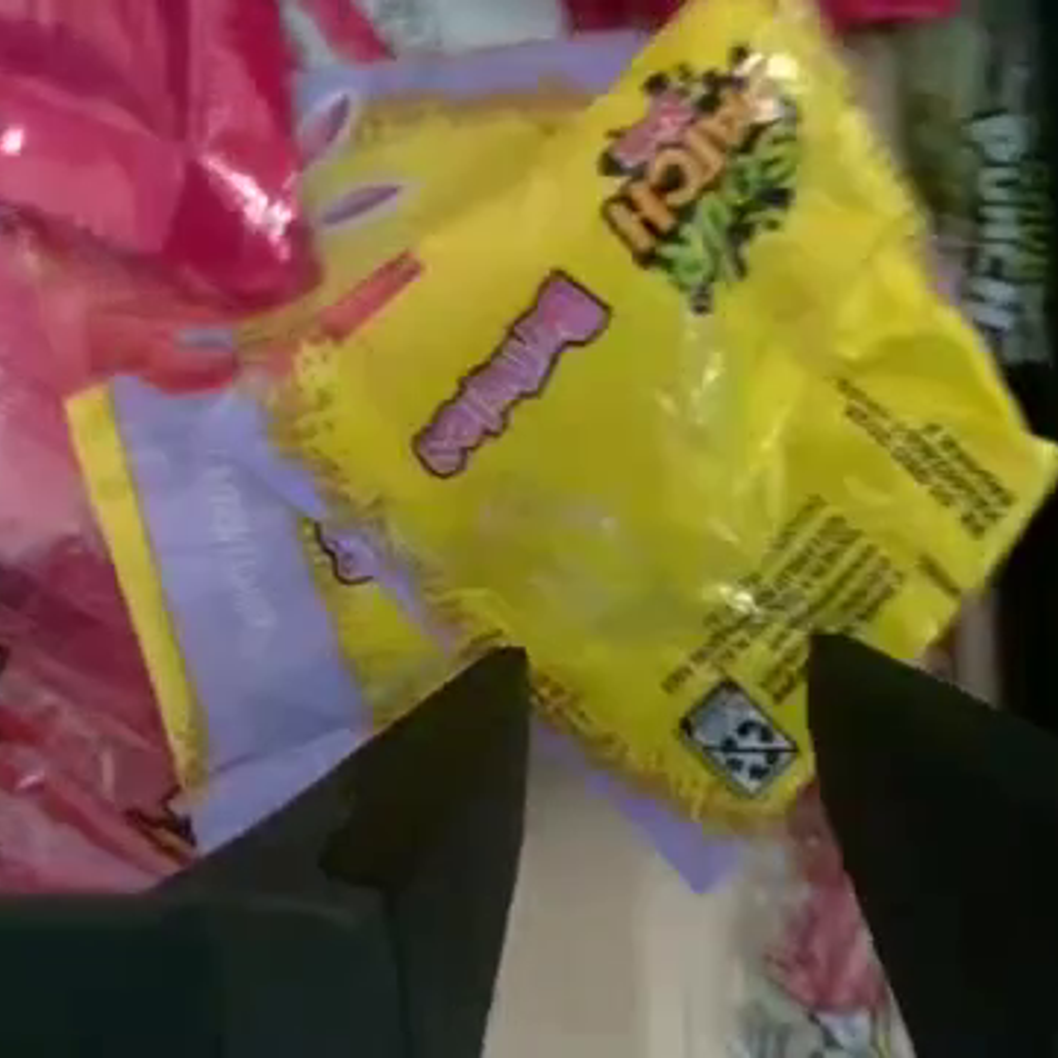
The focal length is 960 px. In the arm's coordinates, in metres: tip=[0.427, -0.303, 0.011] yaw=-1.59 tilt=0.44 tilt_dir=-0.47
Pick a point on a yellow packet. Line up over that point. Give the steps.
Yellow packet: pixel (671, 442)
Spot straight below the gripper: (673, 691)
Gap right in the picture: about -0.005 m
Gap up in the picture: about 0.027 m
Picture right, in the arm's axes = (cos(yaw), sin(yaw)) = (cos(-1.59), sin(-1.59)) = (-0.019, -1.000)
Picture up, in the arm's axes = (-sin(yaw), cos(yaw)) = (1.000, -0.019)
Move = gap right * picture right + gap up * picture up = -0.005 * (-0.019, -1.000) + 0.027 * (1.000, -0.019) = (0.027, 0.004) m
New position = tip + move = (0.427, -0.303) + (0.027, 0.004) = (0.454, -0.299) m
Length of the move = sqrt(0.027^2 + 0.004^2) = 0.027 m
Lined up before moving (within 0.02 m)? 0.027 >= 0.02, so no
